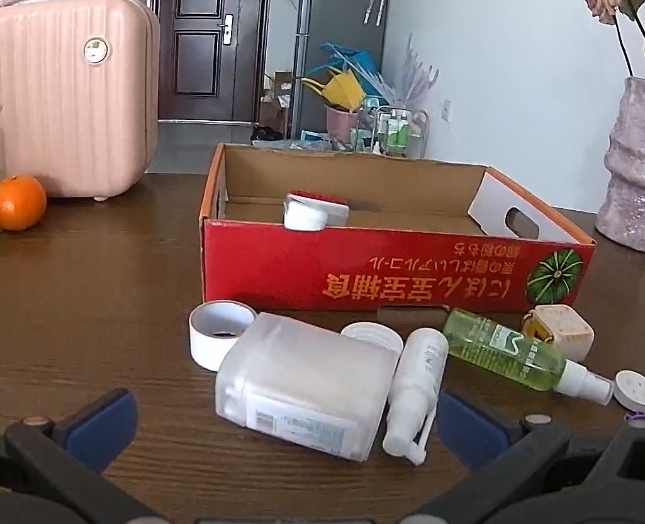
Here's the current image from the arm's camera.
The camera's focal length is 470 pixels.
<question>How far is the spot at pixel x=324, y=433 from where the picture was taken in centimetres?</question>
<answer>21.3</answer>
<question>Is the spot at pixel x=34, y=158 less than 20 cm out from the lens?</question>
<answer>No</answer>
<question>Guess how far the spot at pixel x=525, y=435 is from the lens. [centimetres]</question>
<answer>9.6</answer>
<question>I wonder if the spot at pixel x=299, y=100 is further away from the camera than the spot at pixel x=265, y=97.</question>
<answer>No</answer>
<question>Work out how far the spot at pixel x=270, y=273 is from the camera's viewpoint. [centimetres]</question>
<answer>32.5</answer>
